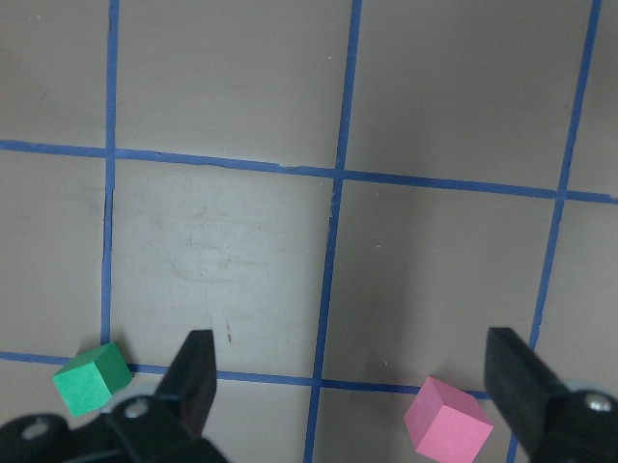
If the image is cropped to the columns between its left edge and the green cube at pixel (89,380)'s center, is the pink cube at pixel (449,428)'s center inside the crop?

no

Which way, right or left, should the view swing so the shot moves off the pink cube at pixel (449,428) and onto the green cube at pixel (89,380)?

left

